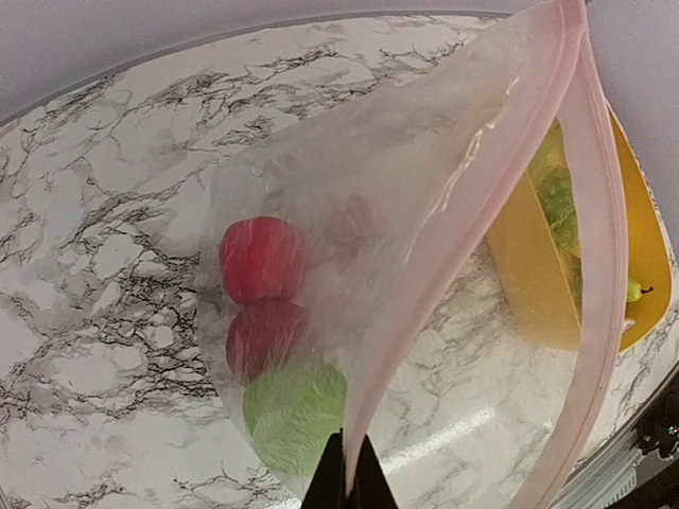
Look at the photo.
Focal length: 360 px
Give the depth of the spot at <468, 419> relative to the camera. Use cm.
34.9 cm, roughly.
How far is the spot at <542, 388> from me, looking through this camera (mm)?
I'd say 371 mm.
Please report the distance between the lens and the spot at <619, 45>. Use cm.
47.2 cm or so.
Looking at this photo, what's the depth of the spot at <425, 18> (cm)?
Roughly 46.0 cm from the viewpoint.
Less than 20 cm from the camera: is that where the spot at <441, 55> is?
No
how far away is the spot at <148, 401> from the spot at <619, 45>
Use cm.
Straight line: 93.7 cm.
